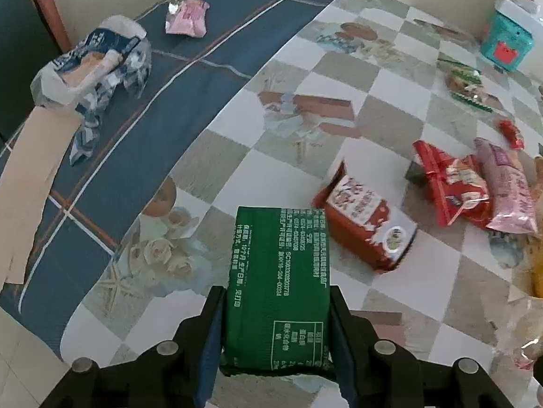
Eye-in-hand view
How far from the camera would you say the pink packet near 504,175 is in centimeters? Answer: 19.4
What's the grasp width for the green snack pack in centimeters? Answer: 3.8
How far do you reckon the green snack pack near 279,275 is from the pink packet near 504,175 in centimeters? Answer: 22.9
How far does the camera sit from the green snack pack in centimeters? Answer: 10.9
